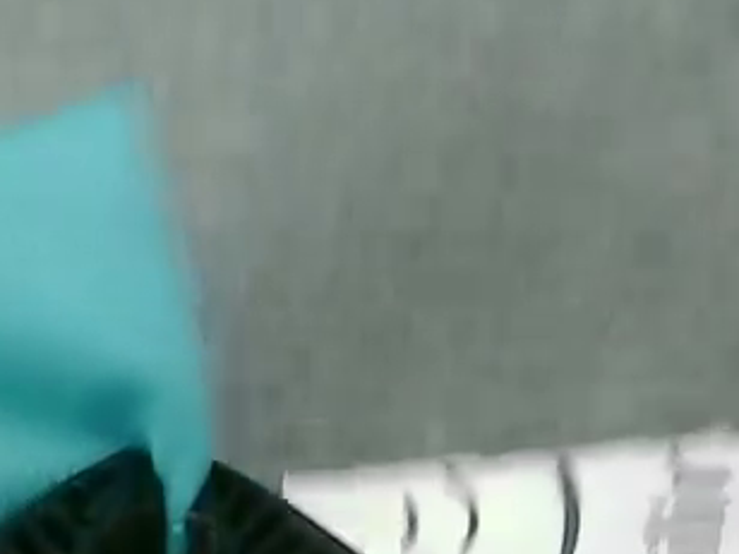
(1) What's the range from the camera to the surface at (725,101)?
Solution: 31 centimetres
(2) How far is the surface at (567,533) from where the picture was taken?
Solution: 28 centimetres
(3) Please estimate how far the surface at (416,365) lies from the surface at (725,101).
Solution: 11 centimetres
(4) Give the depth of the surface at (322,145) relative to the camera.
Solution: 30 centimetres
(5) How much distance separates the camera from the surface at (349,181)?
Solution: 30 centimetres
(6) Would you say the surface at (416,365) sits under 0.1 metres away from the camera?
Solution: no
